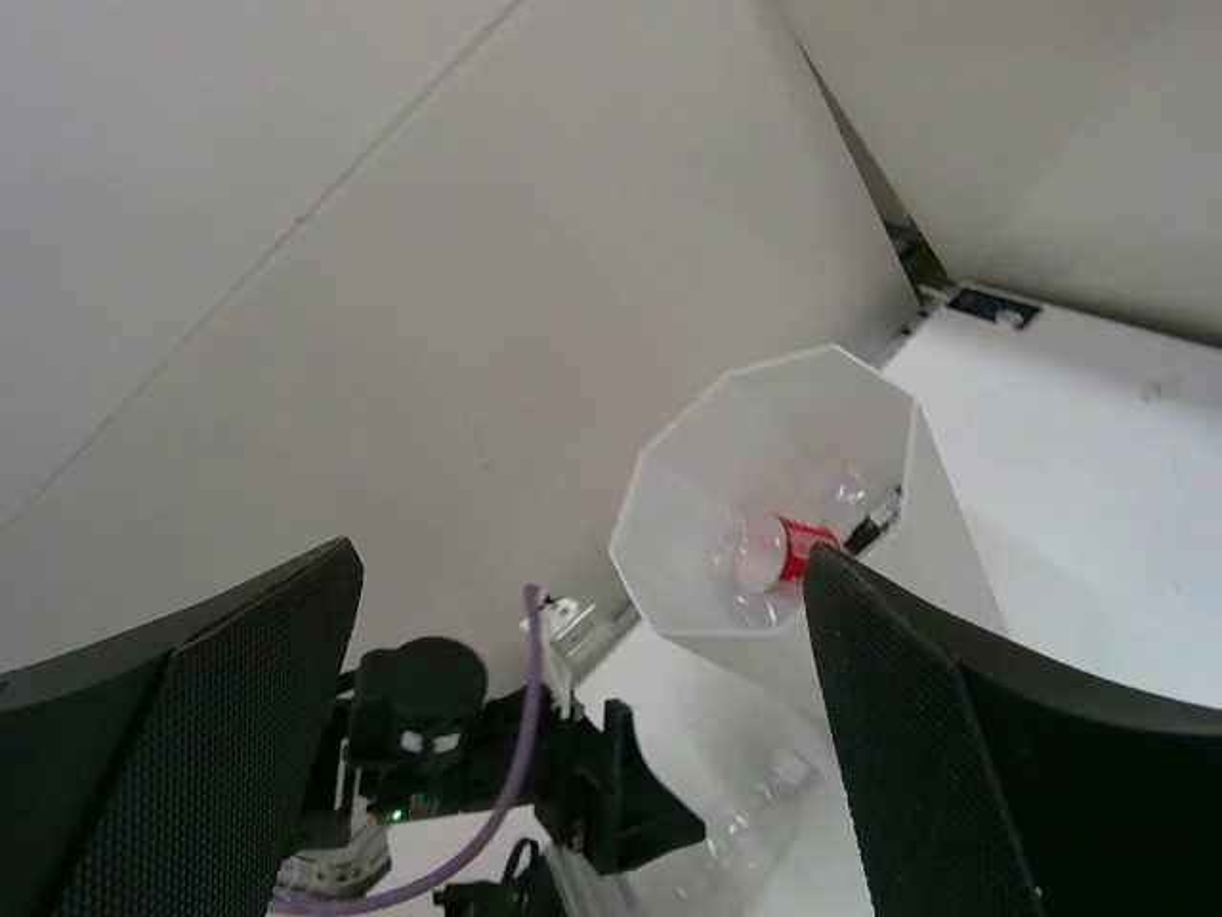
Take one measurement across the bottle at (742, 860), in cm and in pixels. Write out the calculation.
True size ≈ 7.4 cm
Opposite edges: (708, 820), (764, 885)
Size in the image = √((764 - 708)² + (885 - 820)²) = 86 px
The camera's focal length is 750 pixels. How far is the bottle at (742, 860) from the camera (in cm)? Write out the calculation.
Depth = focal length × true size / size in the image = 750 × 7.4 / 86 = 64.5 cm
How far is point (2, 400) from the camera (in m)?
0.586
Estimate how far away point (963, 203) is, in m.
0.740
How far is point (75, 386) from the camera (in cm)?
60.2
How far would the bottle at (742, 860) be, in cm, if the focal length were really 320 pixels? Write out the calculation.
Depth = focal length × true size / size in the image = 320 × 7.4 / 86 = 27.5 cm
